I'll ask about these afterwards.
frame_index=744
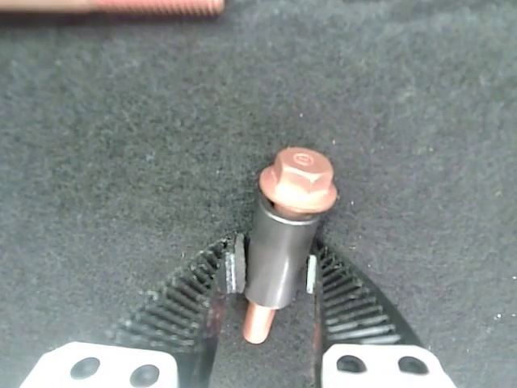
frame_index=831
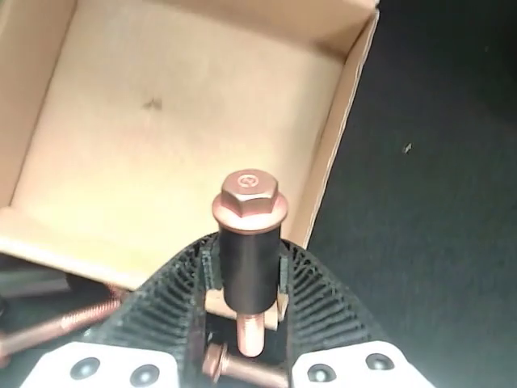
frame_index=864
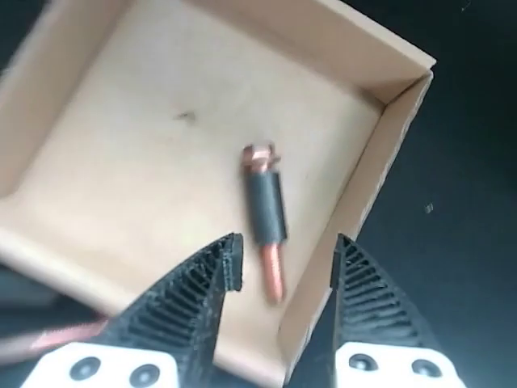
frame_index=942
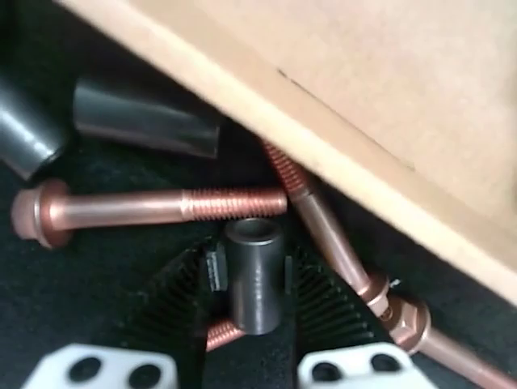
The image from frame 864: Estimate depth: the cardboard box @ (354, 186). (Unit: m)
0.189
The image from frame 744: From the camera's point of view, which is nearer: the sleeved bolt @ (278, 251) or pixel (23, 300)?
sleeved bolt @ (278, 251)
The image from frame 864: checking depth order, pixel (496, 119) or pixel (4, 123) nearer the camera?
pixel (4, 123)
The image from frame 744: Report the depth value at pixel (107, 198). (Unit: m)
0.113
